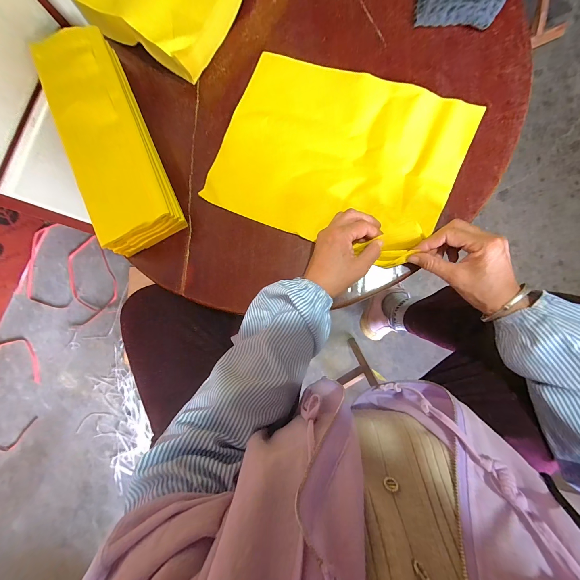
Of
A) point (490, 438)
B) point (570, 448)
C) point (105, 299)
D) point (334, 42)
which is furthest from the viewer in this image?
point (105, 299)

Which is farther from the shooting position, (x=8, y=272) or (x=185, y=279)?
(x=8, y=272)

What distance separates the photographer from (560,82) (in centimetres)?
82.5

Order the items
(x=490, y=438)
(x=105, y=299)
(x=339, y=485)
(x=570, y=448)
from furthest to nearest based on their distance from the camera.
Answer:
(x=105, y=299) > (x=570, y=448) > (x=490, y=438) > (x=339, y=485)

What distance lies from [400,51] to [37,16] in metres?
0.62

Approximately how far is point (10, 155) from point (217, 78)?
1.394ft

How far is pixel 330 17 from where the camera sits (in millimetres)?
424

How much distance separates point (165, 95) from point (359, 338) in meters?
0.79

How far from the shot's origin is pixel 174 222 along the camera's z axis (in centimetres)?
40.2

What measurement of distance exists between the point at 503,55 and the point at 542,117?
71.1 centimetres

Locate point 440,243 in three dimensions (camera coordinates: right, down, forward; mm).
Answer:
(191, -60, 332)

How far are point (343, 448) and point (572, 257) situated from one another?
3.455 feet

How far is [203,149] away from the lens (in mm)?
444

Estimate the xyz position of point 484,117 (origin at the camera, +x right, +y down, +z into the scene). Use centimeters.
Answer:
(27.9, -24.8, 37.6)

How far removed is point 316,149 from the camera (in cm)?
41.2

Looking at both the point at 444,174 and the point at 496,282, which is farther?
the point at 444,174

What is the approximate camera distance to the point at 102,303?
103.5 cm

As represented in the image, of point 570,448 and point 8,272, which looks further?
point 8,272

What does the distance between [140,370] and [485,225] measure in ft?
3.31

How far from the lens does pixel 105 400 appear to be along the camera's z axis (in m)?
0.98

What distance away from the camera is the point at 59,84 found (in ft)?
1.30

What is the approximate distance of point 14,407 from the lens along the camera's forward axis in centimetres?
106.2

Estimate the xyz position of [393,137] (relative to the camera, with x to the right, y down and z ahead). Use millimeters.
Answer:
(154, -227, 391)
